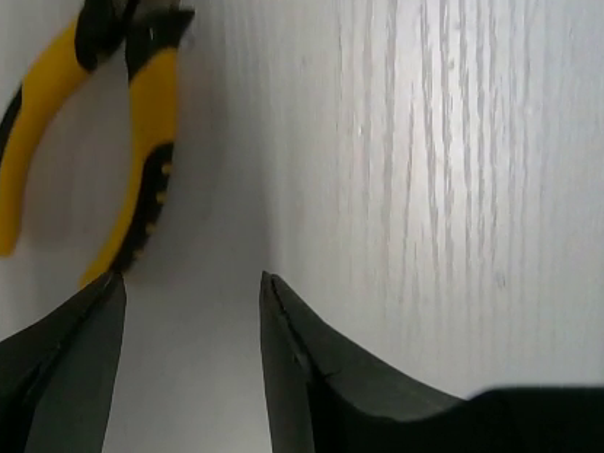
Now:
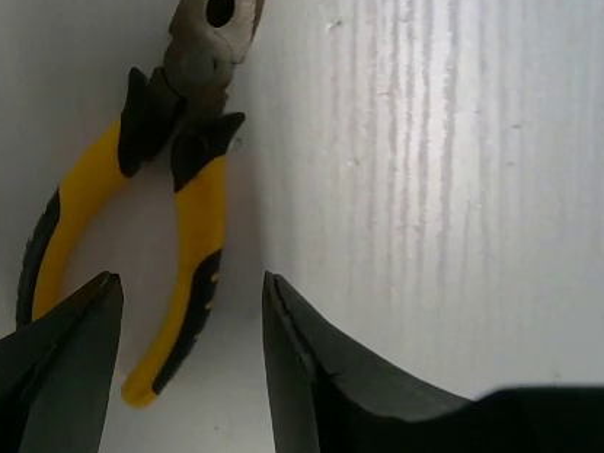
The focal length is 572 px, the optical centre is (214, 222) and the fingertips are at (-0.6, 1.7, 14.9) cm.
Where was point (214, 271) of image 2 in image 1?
[165, 162]
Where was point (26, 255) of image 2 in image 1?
out of view
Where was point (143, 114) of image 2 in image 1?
[99, 7]
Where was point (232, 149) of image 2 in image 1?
[186, 44]
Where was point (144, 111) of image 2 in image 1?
[100, 5]
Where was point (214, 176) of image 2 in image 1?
[165, 66]
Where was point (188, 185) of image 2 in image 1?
[139, 73]
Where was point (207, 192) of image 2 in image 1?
[158, 81]
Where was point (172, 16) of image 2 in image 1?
out of view
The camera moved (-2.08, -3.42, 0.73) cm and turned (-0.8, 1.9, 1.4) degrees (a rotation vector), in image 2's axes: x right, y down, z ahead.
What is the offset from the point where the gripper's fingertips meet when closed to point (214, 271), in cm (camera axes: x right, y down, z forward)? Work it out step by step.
Match in image 1: (165, 162)
Lens distortion: small
Without the rotation = (165, 162) rotated by (0.8, -1.9, -1.4) degrees = (144, 155)
Disparity in y = 155 - 271 = -116 px
Pixels from centre = 155 - 222 = -67 px
Depth = (focal length × move down - pixels from centre × move ahead) / disparity = (572 × (-3.42) - (-67) × 0.73) / (-116) = (-1956.24 - (-48.91)) / (-116) = -1907.33 / (-116) = 16.4 cm
Right of the camera = (x - centre x) × depth / focal length = (214 - 214) × 16.4 / 572 = 0.0 cm
Down from the camera = (y - centre y) × depth / focal length = (271 - 222) × 16.4 / 572 = 1.4 cm
From the fingertips = (right, down, depth) - fingertips = (0.0, 1.4, 16.4) - (-0.6, 1.7, 14.9) = (0.6, -0.3, 1.5) cm
Between the fingers? maybe
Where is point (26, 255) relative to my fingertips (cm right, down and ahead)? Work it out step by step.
Match in image 1: out of view, so can't triangulate
Depth by eye ≈ 17.1 cm
Right of the camera = (x - centre x) × depth / focal length = (26 - 214) × 17.1 / 572 = -5.6 cm
Down from the camera = (y - centre y) × depth / focal length = (255 - 222) × 17.1 / 572 = 1.0 cm
From the fingertips = (right, down, depth) - fingertips = (-5.6, 1.0, 17.1) - (-0.6, 1.7, 14.9) = (-5.0, -0.7, 2.2) cm
Between the fingers? no
